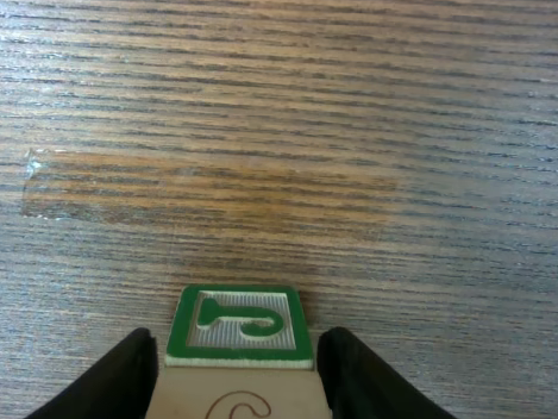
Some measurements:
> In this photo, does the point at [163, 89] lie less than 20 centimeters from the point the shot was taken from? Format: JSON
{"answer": true}
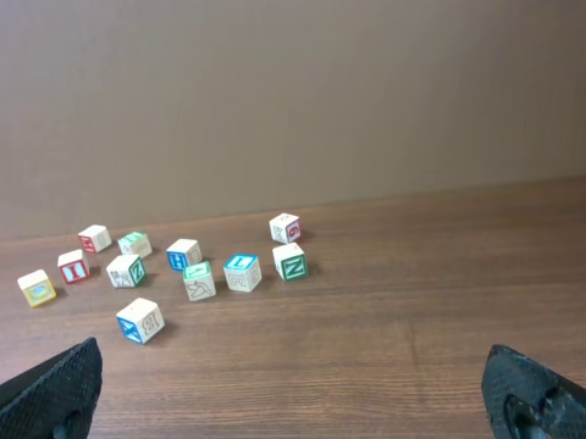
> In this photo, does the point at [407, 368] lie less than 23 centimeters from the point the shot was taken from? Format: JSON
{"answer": false}
